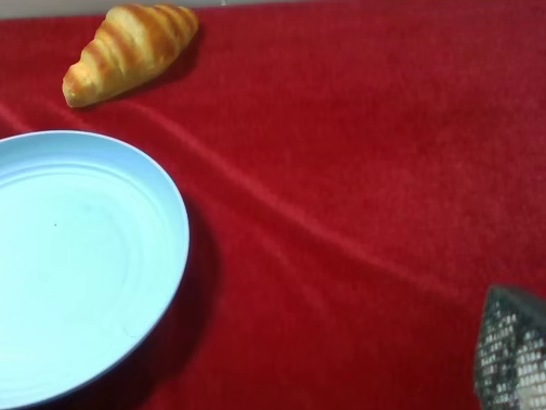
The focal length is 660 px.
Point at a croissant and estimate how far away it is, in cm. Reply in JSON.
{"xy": [138, 41], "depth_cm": 58.0}
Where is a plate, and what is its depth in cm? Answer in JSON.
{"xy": [55, 231], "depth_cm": 48.7}
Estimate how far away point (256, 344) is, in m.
0.42
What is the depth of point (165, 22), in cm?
60.0
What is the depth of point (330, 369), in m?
0.40
